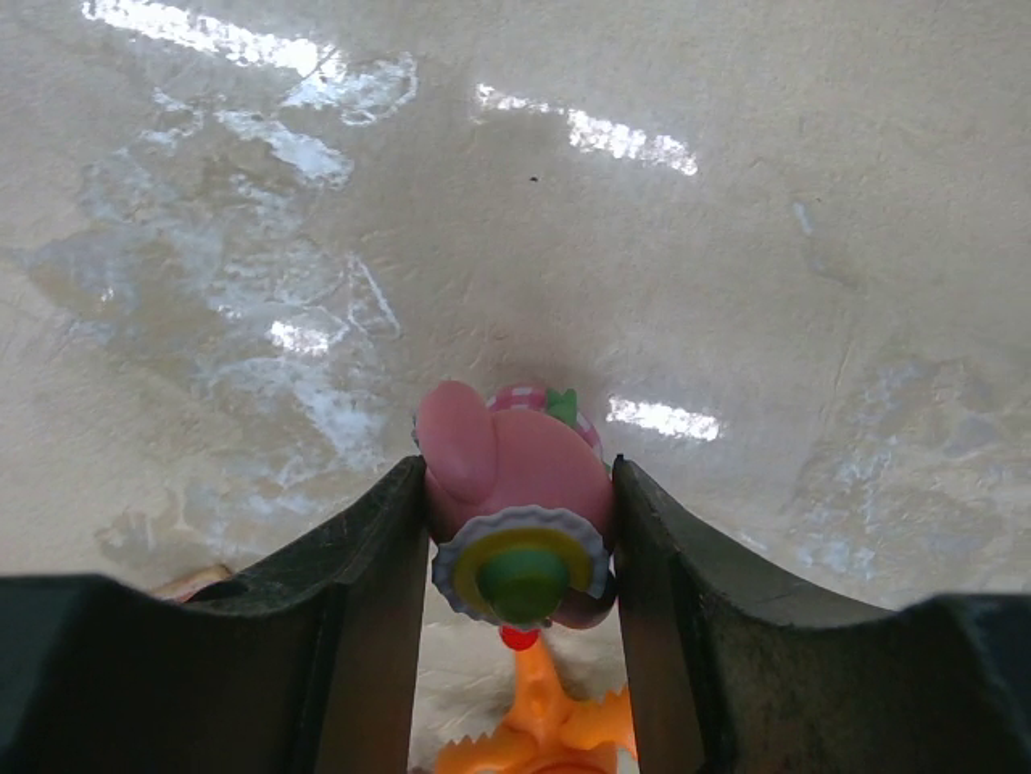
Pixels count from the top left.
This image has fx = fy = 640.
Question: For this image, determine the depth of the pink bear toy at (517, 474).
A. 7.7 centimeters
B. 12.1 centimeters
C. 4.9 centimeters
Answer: B

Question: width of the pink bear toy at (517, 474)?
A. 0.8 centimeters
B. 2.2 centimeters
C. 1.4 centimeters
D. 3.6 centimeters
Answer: D

